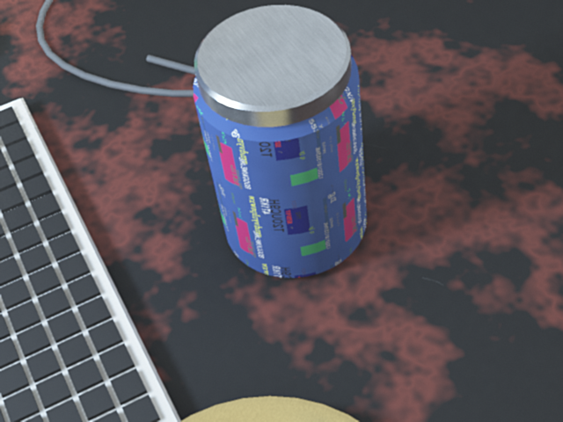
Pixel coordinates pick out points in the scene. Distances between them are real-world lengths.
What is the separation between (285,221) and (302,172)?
40 millimetres

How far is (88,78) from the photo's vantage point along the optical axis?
0.726 m

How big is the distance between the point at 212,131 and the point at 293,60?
56 millimetres

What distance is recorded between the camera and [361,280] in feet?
1.932

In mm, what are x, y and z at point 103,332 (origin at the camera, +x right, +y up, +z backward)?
(-103, -70, -563)

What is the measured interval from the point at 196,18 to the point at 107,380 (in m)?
0.330

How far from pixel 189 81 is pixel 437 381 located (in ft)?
0.992

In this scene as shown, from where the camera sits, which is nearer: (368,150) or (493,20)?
(368,150)

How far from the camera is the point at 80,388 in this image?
54.1 cm

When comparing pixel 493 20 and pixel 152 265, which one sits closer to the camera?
pixel 152 265

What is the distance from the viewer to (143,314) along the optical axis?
1.934ft

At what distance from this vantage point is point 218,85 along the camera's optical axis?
49.8 centimetres

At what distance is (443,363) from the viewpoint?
1.796 ft

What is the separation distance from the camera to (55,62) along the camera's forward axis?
743 millimetres

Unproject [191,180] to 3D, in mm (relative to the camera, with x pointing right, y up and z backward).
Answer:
(-60, 20, -655)

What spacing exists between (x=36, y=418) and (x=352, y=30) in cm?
37.2

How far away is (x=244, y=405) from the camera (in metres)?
0.520

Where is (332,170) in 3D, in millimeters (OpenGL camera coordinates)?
(27, 22, -528)

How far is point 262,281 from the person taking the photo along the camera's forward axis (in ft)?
1.955

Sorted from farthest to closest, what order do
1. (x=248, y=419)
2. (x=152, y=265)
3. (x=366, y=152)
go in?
(x=366, y=152)
(x=152, y=265)
(x=248, y=419)

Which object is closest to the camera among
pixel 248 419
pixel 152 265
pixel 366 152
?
pixel 248 419

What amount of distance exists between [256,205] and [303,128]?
63 millimetres

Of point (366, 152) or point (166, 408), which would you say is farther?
point (366, 152)
